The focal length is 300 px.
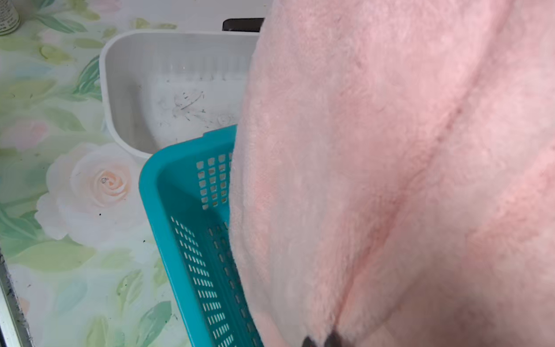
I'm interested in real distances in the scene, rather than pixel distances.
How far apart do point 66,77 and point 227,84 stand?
0.605 feet

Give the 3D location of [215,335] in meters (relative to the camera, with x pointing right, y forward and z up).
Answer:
(-0.045, 0.234, -0.115)

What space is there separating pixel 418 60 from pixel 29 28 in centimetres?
49.5

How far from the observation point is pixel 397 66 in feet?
0.243

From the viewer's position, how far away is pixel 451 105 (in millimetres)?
65

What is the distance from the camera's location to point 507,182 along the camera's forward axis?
6.0 centimetres

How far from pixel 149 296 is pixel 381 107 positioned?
315mm

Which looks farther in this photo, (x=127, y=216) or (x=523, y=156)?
(x=127, y=216)

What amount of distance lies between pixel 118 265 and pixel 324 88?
1.006ft

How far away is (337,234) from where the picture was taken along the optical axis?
0.081m

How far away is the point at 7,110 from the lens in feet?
1.200

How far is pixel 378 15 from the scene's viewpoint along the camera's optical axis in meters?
0.078

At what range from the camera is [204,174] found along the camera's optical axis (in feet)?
0.987

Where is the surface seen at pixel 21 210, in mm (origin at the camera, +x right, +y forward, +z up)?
(-245, 329, -34)

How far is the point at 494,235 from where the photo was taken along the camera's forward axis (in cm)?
6.3

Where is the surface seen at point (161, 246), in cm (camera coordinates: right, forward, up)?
(-8.5, 23.8, -5.1)

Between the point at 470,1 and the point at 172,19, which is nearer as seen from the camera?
the point at 470,1

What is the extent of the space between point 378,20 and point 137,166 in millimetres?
346

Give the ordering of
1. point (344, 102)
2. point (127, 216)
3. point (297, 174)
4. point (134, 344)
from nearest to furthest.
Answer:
point (344, 102)
point (297, 174)
point (134, 344)
point (127, 216)

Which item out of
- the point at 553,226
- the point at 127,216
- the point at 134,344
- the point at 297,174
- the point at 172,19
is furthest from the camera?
the point at 172,19

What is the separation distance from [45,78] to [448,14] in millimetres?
449

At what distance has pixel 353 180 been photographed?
0.264 feet

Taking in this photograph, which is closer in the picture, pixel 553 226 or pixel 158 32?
pixel 553 226
